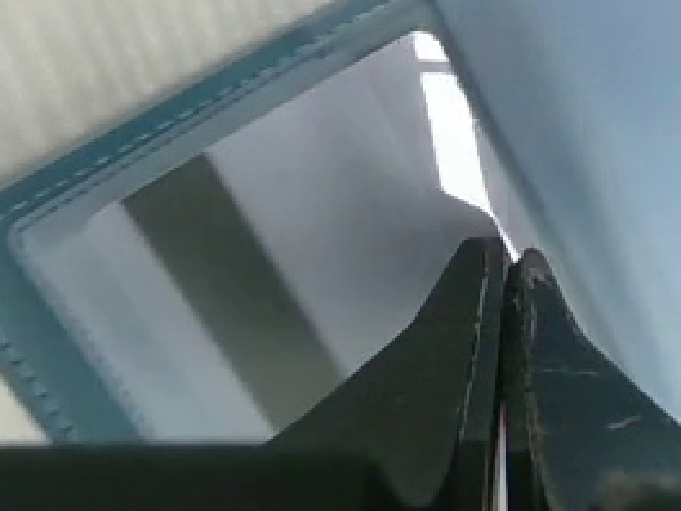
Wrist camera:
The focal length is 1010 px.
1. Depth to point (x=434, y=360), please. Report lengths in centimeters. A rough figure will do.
10 centimeters
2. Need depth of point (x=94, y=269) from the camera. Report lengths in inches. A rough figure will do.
6 inches
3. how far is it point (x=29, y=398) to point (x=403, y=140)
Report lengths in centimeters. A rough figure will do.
6 centimeters
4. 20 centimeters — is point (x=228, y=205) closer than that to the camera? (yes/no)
yes
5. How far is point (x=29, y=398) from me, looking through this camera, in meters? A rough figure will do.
0.15 meters
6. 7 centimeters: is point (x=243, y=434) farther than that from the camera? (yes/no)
yes
